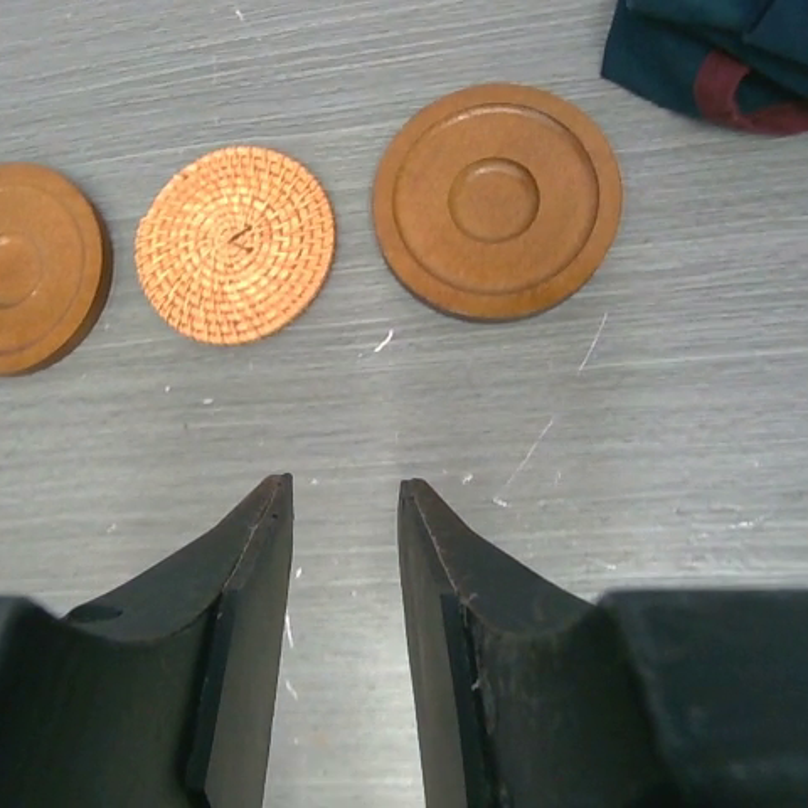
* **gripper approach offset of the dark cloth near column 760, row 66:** 19.6 centimetres
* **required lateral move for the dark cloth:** Right
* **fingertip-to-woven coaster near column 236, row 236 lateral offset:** 5.4 centimetres left
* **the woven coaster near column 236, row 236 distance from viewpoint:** 31.6 centimetres
